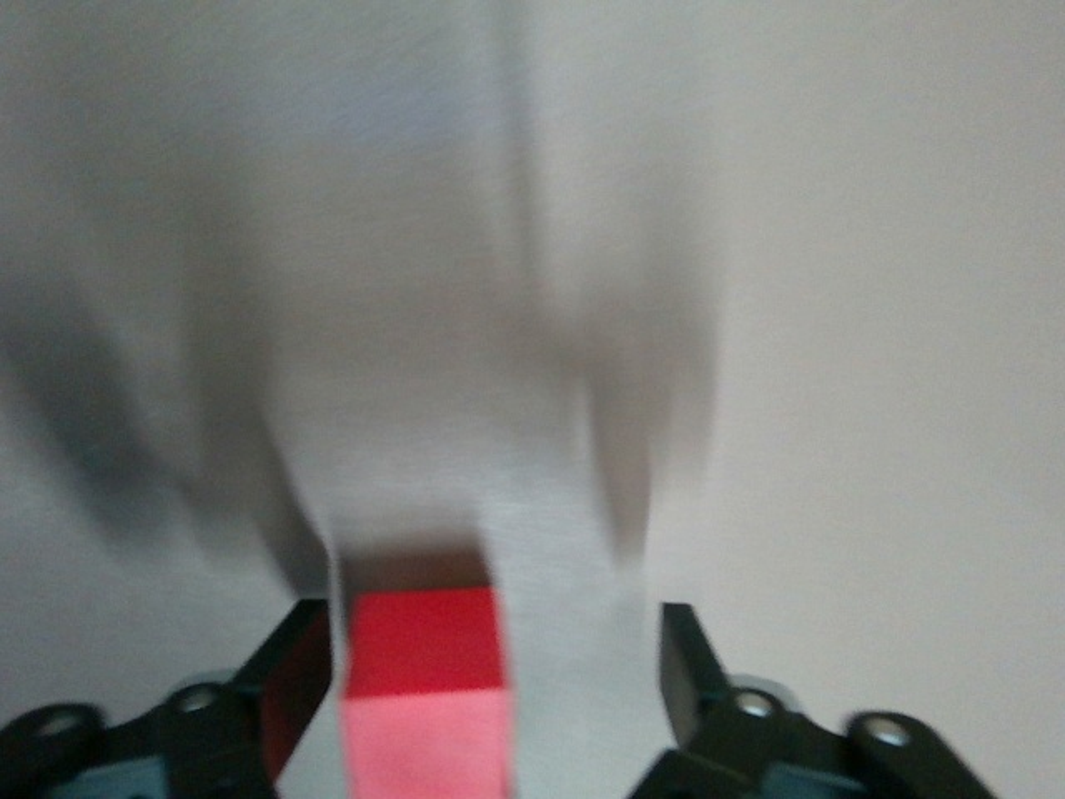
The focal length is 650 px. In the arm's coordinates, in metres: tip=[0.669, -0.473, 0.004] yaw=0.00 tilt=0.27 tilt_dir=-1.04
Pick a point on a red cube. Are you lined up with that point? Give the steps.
Red cube: at (423, 665)
Going straight down, the gripper lands at: (497, 650)
Gap right in the picture: about -0.017 m
Gap up in the picture: about 0.015 m, ignoring height (the point only appears below the landing spot because of the viewpoint)
Picture right, in the arm's axes = (cos(yaw), sin(yaw)) = (cos(0.00), sin(0.00)) = (1.000, 0.000)
Picture up, in the arm's axes = (-sin(yaw), cos(yaw)) = (0.000, 1.000)
Move = gap right * picture right + gap up * picture up = -0.017 * (1.000, 0.000) + 0.015 * (0.000, 1.000) = (-0.017, 0.015) m
Goal = tip + move = (0.669, -0.473) + (-0.017, 0.015) = (0.652, -0.458) m
Distance to move = sqrt((-0.017)^2 + 0.015^2) = 0.023 m
Lined up (within 0.02 m)? 0.023 >= 0.02, so no
